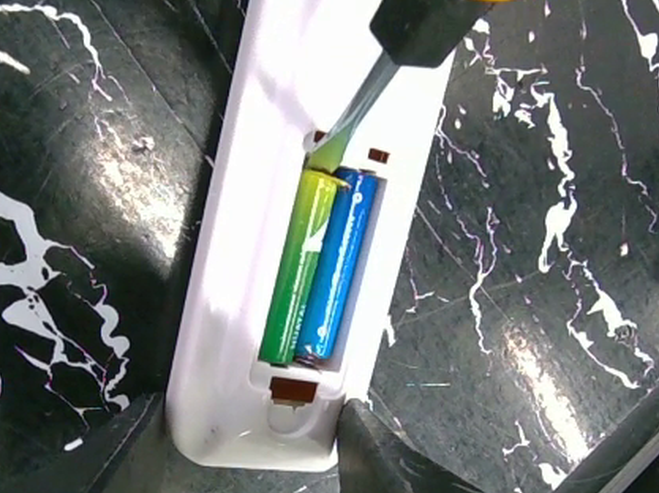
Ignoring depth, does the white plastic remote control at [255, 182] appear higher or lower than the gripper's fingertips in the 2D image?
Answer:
Higher.
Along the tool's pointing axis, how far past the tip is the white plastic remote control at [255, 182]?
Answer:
About 2.5 centimeters.
